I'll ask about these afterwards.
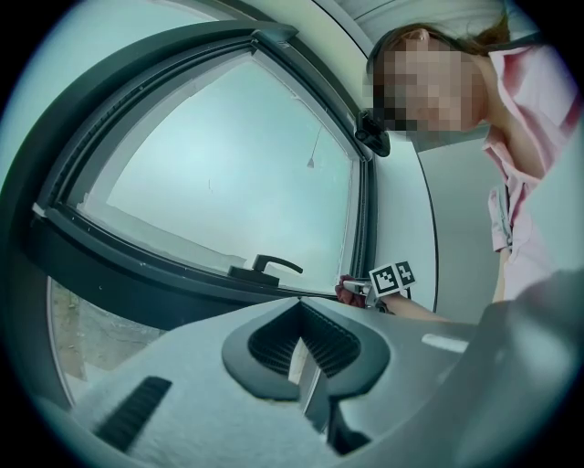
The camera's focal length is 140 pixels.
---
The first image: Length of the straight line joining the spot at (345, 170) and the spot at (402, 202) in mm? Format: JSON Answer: {"value_mm": 331}
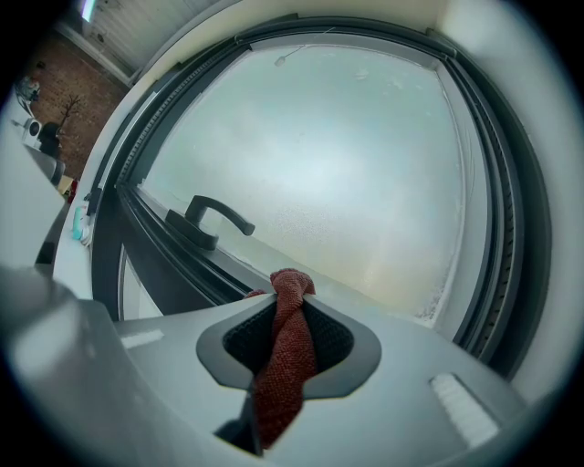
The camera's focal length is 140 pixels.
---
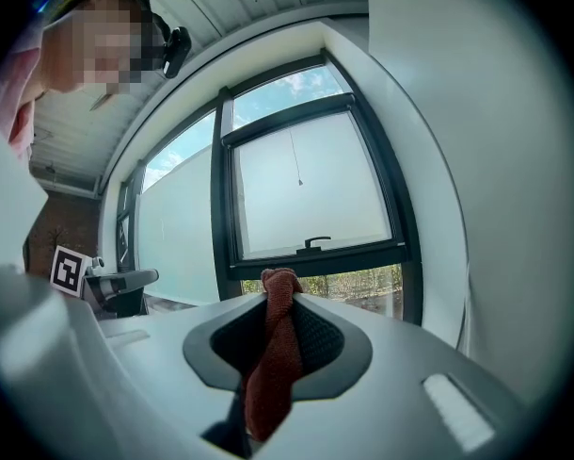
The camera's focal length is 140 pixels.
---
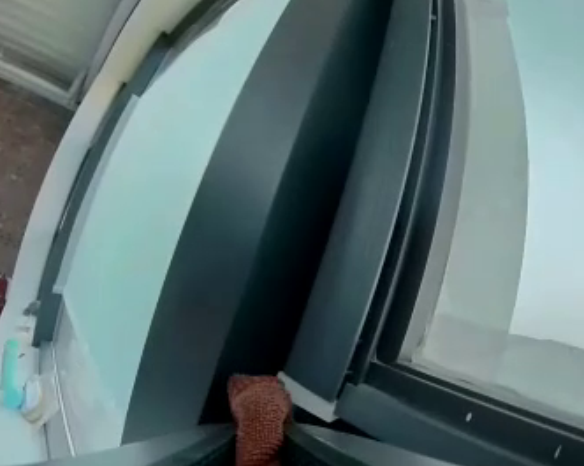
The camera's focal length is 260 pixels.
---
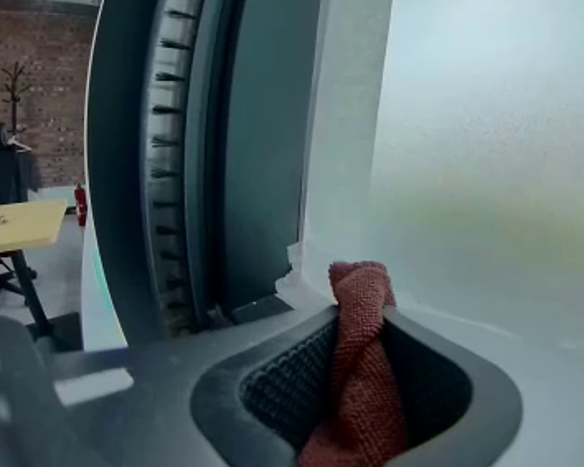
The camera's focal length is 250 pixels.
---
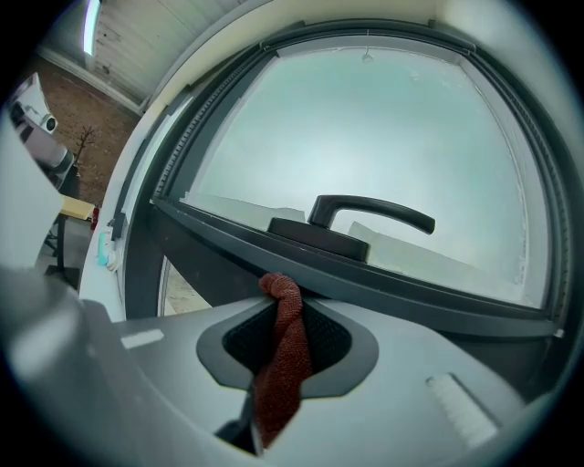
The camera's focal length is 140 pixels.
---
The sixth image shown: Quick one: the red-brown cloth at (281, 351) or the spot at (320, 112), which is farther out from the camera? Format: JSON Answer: {"value": "spot at (320, 112)"}
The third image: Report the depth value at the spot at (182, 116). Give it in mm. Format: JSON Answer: {"value_mm": 1079}
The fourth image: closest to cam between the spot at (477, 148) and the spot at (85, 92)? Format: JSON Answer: {"value": "spot at (477, 148)"}
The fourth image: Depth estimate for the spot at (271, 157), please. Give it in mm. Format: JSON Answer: {"value_mm": 130}
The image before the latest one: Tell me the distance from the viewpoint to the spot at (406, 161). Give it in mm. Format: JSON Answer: {"value_mm": 98}
